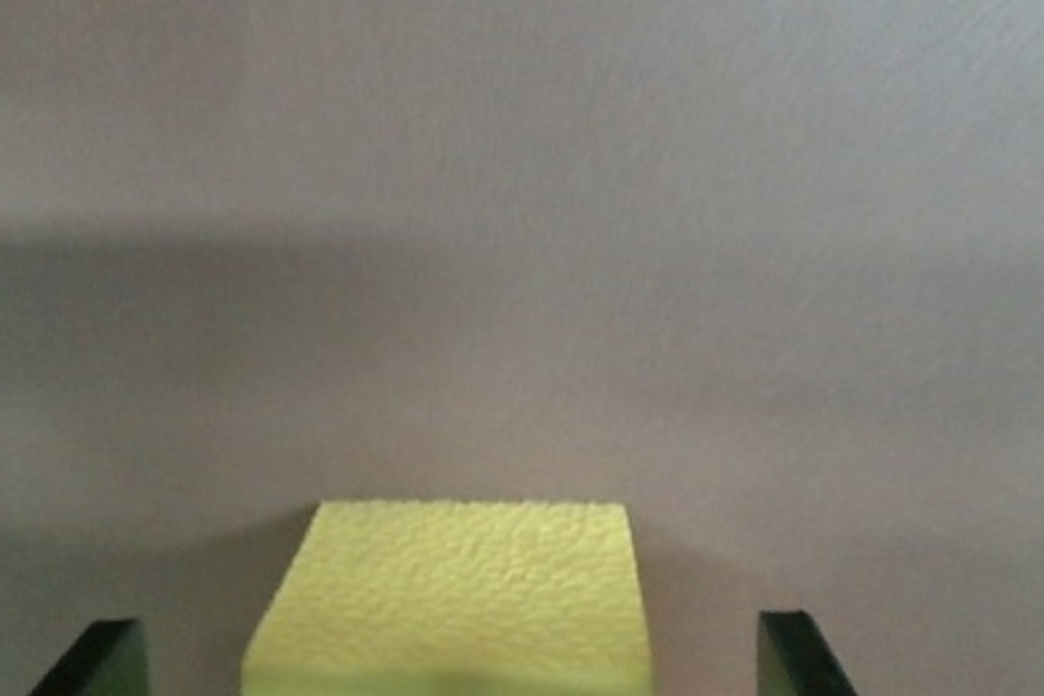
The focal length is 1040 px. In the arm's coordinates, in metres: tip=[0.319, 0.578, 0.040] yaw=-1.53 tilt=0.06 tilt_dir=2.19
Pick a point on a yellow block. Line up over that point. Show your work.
Yellow block: pixel (445, 673)
Spot straight below the gripper: (457, 627)
Error right in the image: about 0.000 m
Error up in the image: about 0.002 m
Image right, in the arm's axes = (cos(yaw), sin(yaw)) = (cos(-1.53), sin(-1.53)) = (0.041, -0.999)
Image up, in the arm's axes = (-sin(yaw), cos(yaw)) = (0.999, 0.041)
Move = error right * image right + error up * image up = 0.000 * (0.041, -0.999) + 0.002 * (0.999, 0.041) = (0.002, 0.000) m
Goal = tip + move = (0.319, 0.578) + (0.002, 0.000) = (0.321, 0.578) m
Distance to move = sqrt(0.002^2 + 0.000^2) = 0.002 m
Lined up to begin with (within 0.02 m)? 0.002 < 0.02, so yes
